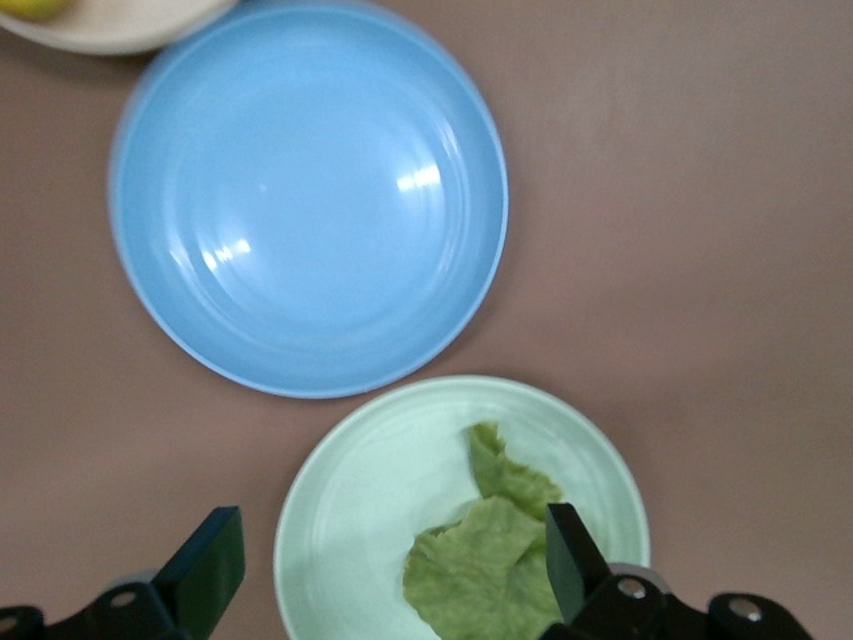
(1) What distance along the pointing axis separates the jaws from the pale mint-green plate seen at (361, 495)? Round it.
Solution: 9 cm
